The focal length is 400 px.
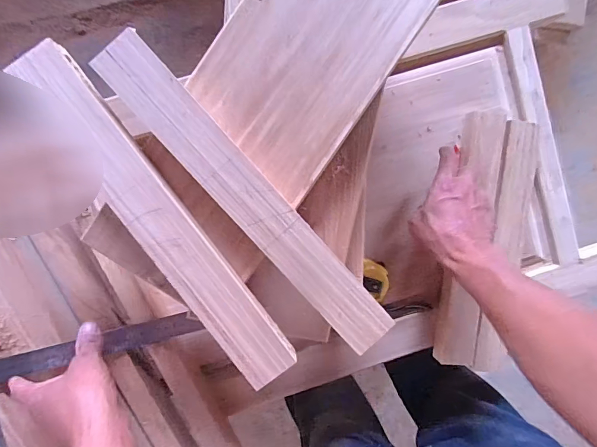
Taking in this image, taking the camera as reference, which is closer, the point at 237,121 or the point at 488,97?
the point at 237,121

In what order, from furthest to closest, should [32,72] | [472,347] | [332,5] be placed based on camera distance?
1. [472,347]
2. [332,5]
3. [32,72]

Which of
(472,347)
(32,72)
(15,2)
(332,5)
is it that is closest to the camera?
(32,72)

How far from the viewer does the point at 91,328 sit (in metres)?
0.446

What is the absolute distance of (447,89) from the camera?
55.5cm

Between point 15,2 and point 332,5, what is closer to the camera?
point 332,5

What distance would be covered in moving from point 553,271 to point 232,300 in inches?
18.92

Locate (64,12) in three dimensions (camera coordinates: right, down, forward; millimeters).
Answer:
(-620, -559, 1049)

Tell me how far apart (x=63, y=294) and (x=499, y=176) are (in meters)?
0.580

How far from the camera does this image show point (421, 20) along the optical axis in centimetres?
37.7

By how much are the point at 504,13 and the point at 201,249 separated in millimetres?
530

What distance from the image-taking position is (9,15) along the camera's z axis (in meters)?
1.030

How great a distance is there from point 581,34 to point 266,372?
1450mm

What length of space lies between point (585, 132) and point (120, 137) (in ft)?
4.870

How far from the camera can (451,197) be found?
0.452 meters

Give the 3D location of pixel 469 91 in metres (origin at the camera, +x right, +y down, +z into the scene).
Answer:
(0.242, -0.188, 0.560)

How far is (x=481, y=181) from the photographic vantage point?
1.758 feet

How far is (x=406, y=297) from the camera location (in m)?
0.576

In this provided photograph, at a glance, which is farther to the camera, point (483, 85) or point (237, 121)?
point (483, 85)

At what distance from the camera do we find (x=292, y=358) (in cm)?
36.8

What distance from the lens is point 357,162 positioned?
0.413 meters

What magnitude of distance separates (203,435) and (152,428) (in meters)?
0.066

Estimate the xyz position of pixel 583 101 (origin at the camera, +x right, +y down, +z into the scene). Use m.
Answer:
(0.923, -0.396, 1.284)
